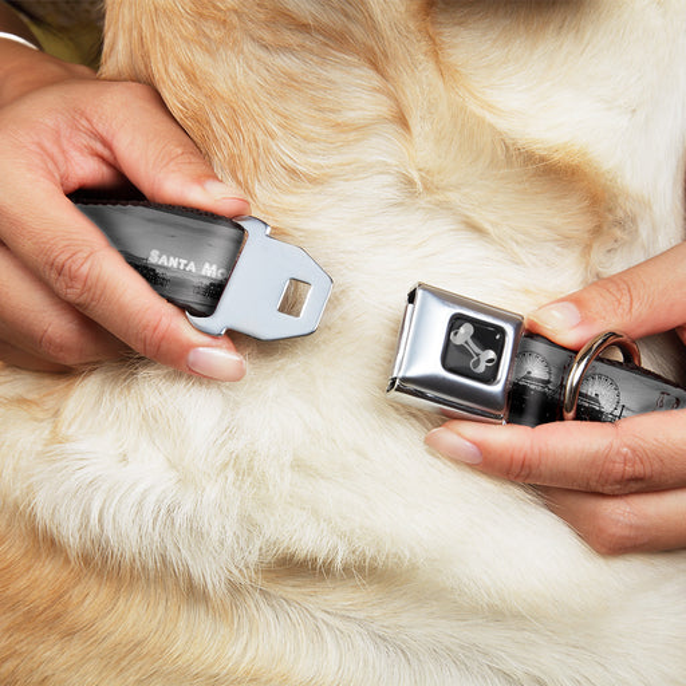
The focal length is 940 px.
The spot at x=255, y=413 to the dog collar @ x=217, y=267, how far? about 4 cm
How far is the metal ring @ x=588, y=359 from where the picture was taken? about 24 cm
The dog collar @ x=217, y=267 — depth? about 24 cm
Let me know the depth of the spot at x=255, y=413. about 25 cm
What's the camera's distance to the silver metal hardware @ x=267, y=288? about 24 cm
